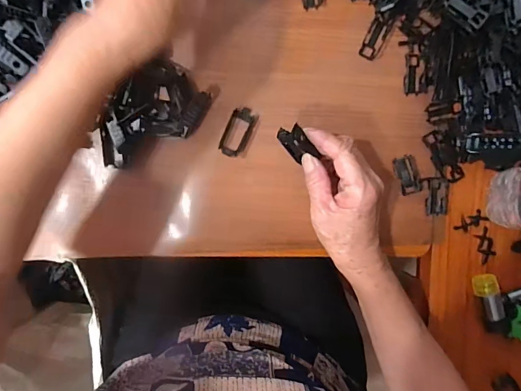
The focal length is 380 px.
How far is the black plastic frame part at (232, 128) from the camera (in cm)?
38.3
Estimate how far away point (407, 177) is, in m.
0.390
